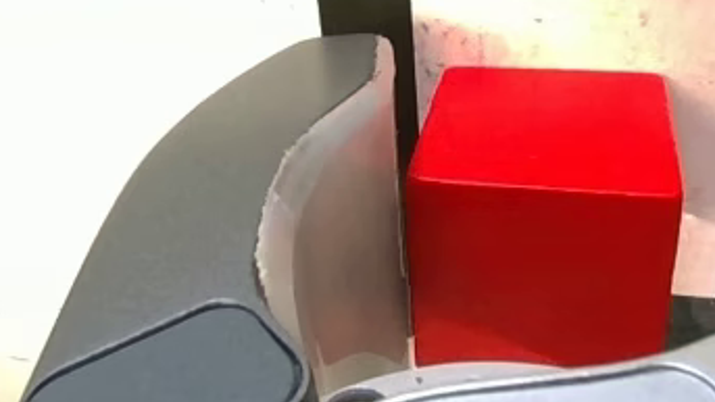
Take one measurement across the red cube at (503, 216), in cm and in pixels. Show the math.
Real span ≈ 4.0 cm
Opposite edges: (407, 215), (680, 218)
Span in the image = √((680 - 407)² + (218 - 215)²) = 273 px
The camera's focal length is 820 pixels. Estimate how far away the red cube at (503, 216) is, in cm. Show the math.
Depth = focal length · real span / span in the image = 820 · 4.0 / 273 = 12.0 cm
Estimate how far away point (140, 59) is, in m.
0.17
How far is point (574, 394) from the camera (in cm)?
6.1
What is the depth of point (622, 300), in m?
0.12
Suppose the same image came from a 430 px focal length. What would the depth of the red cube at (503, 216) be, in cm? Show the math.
Depth = focal length · real span / span in the image = 430 · 4.0 / 273 = 6.3 cm
